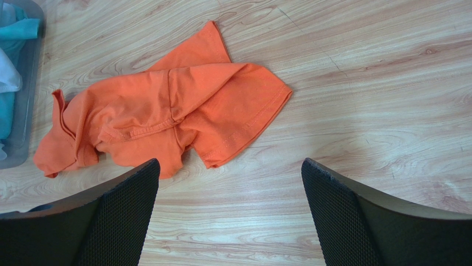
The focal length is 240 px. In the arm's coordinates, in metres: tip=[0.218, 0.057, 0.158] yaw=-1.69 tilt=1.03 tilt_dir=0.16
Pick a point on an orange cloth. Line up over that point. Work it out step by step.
Orange cloth: pixel (202, 102)
Spot straight below the gripper: (287, 156)
Gap right in the picture: about -0.104 m
Gap up in the picture: about 0.070 m
Picture right, in the arm's axes = (cos(yaw), sin(yaw)) = (cos(-1.69), sin(-1.69)) = (-0.119, -0.993)
Picture up, in the arm's axes = (-sin(yaw), cos(yaw)) = (0.993, -0.119)
Move = gap right * picture right + gap up * picture up = -0.104 * (-0.119, -0.993) + 0.070 * (0.993, -0.119) = (0.082, 0.095) m
Target = tip + move = (0.218, 0.057) + (0.082, 0.095) = (0.300, 0.152) m
Distance to move = sqrt(0.082^2 + 0.095^2) = 0.125 m
Already lined up (within 0.02 m)? 0.125 >= 0.02, so no
